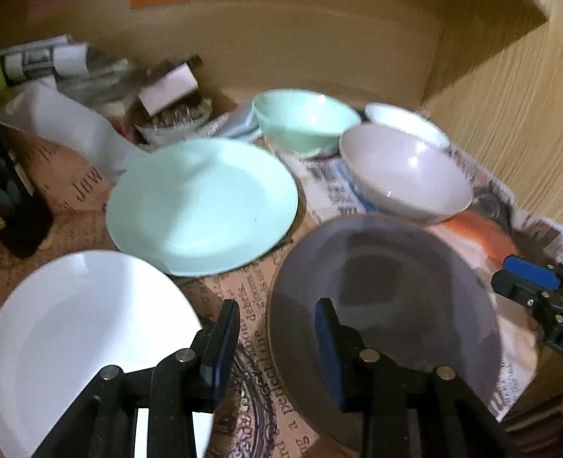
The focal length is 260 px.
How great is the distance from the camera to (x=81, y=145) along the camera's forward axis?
19.5 cm

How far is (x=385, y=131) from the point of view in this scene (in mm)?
294

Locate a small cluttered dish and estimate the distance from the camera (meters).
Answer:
(172,109), 0.280 meters

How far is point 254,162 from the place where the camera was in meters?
0.280

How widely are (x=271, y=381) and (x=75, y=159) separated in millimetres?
259

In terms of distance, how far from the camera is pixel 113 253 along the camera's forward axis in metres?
0.168

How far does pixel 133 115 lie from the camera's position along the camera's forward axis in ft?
0.850

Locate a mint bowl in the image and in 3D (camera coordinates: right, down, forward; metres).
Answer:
[303, 119], at (0.033, -0.165, 0.365)

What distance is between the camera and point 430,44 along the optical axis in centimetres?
33.4

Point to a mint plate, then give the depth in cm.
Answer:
[202,202], 24.1 cm

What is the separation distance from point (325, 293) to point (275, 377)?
0.066m

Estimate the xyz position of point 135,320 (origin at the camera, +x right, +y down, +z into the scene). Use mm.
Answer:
(-100, 62, 150)

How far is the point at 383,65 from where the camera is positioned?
0.366 meters

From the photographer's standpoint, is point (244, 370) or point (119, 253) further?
point (119, 253)

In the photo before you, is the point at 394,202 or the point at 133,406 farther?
the point at 394,202

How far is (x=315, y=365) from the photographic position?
0.133 meters

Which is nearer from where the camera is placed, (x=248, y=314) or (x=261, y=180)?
(x=248, y=314)

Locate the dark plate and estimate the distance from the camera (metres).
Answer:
(388,304), 0.178 metres

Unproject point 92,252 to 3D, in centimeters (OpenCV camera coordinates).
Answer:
(-14.9, 1.7, 16.4)

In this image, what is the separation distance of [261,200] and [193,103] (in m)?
0.172

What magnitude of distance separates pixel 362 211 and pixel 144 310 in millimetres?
219

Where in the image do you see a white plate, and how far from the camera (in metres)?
[80,334], 0.134 metres
